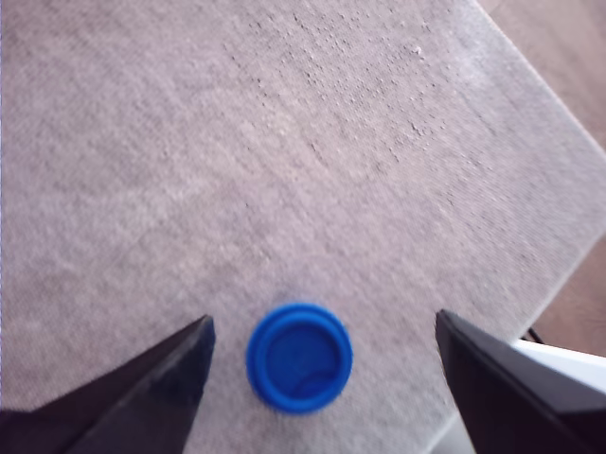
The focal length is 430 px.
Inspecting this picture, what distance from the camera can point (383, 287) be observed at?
0.699 ft

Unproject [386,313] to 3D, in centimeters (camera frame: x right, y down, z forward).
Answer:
(4.0, 4.4, 21.2)

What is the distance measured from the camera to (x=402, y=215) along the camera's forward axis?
8.60 inches

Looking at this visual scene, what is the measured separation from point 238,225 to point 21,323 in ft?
0.310

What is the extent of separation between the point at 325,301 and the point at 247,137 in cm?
8.6

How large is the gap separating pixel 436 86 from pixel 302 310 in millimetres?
143

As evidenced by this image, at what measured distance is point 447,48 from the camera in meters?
0.231

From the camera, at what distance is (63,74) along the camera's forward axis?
7.10 inches

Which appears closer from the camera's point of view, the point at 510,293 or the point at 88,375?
the point at 88,375

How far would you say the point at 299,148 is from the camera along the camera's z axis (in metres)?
0.206

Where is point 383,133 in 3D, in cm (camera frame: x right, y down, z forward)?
(4.0, -4.7, 21.8)

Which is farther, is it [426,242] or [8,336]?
[426,242]

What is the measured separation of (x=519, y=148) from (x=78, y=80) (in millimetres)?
223

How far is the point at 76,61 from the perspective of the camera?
182 millimetres

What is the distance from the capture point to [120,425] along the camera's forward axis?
83 mm

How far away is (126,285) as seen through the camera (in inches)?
7.19
